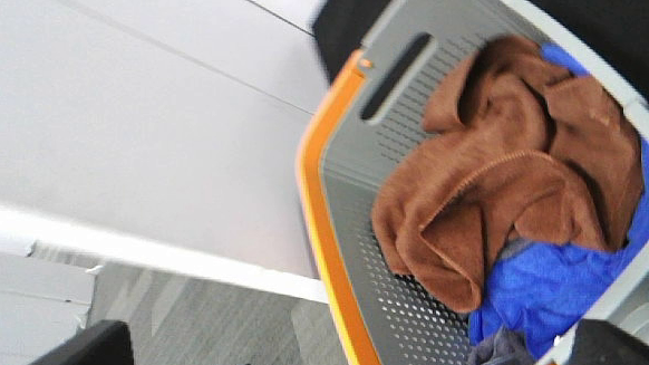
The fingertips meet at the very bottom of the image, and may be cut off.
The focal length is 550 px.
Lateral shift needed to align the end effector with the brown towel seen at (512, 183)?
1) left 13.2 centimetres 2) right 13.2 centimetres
2
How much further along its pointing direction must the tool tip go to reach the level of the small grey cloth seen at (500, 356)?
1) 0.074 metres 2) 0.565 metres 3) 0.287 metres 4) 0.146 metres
3
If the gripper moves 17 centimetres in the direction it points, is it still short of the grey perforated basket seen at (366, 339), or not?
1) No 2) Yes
2
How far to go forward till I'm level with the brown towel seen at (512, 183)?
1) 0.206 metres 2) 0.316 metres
2
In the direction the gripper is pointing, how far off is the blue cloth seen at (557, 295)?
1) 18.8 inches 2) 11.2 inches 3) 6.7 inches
2
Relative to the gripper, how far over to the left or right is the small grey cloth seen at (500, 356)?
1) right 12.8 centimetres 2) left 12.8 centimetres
1
